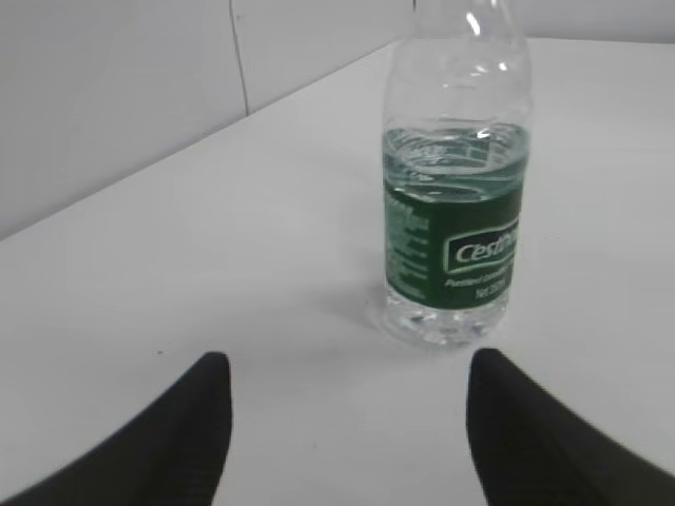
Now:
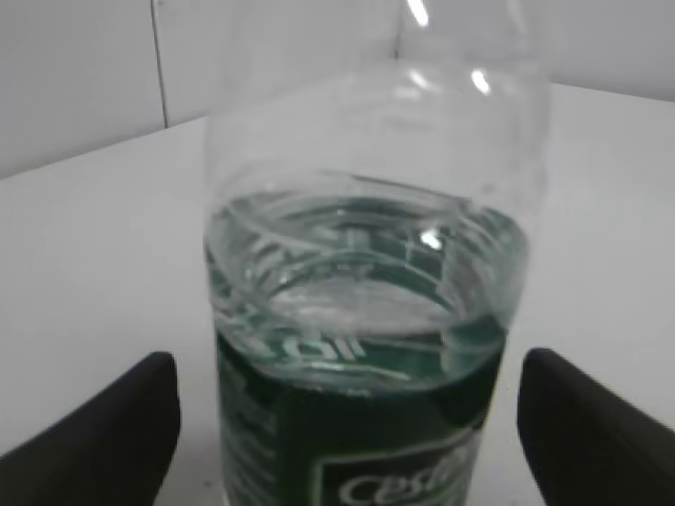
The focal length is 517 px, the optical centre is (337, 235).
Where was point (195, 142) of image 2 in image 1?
[276, 123]
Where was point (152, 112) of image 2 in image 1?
[234, 105]
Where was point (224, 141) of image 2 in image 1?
[296, 120]
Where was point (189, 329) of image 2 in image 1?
[325, 236]
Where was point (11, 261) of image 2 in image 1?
[196, 211]
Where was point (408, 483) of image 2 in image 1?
[486, 249]
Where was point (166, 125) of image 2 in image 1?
[247, 113]
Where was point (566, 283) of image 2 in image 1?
[566, 186]
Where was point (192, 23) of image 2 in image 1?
[260, 31]
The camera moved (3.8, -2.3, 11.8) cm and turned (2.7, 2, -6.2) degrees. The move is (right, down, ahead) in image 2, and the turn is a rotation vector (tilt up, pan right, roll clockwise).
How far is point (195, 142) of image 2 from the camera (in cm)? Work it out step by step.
Match in image 1: (276, 123)
Lens distortion: small
Without the rotation = (276, 123) rotated by (-2.7, -2, 6.2) degrees = (269, 141)
Shift in x = 269 − 195 = 74 px
Pixels from centre = 269 − 337 = -68 px
Depth = (focal length × move right − pixels from centre × move ahead) / shift = (517 × 3.8 − (-68) × 11.8) / 74 = (1964.6 − (-802.4)) / 74 = 2767 / 74 = 37.4 cm
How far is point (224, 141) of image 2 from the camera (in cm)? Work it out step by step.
Match in image 1: (296, 120)
Lens distortion: small
Without the rotation = (296, 120) rotated by (-2.7, -2, 6.2) degrees = (290, 140)
Shift in x = 290 − 224 = 66 px
Pixels from centre = 290 − 337 = -47 px
Depth = (focal length × move right − pixels from centre × move ahead) / shift = (517 × 3.8 − (-47) × 11.8) / 66 = (1964.6 − (-554.6)) / 66 = 2519.2 / 66 = 38.2 cm
